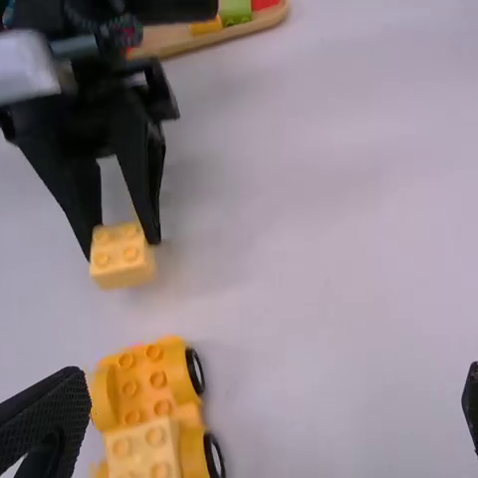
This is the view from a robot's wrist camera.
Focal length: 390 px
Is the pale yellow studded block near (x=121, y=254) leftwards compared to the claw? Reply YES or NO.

YES.

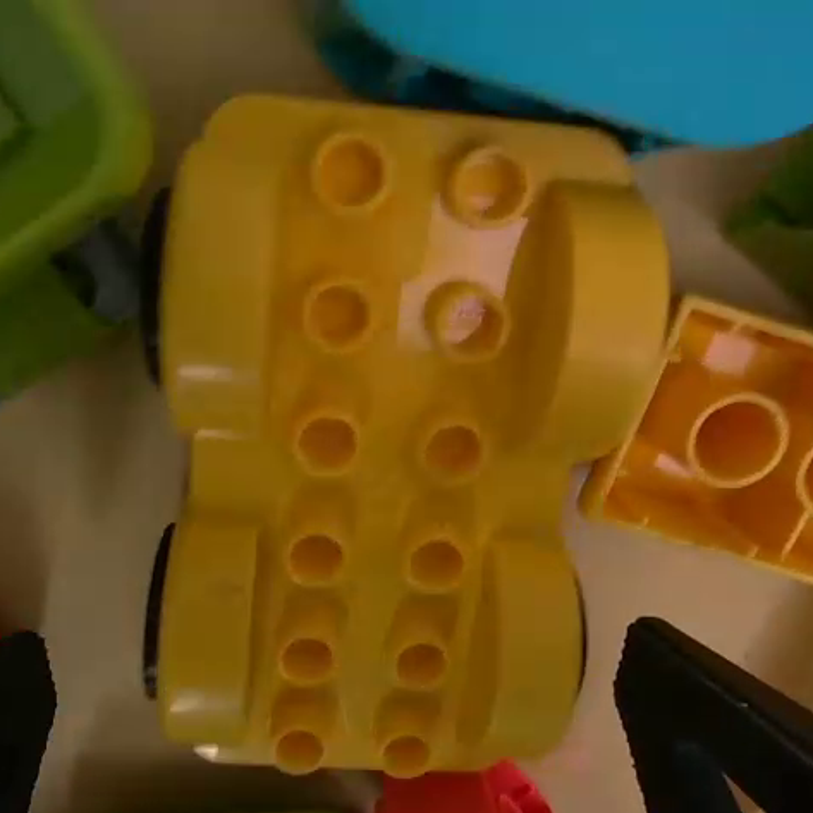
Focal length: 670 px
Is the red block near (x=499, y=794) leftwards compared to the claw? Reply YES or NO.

NO.

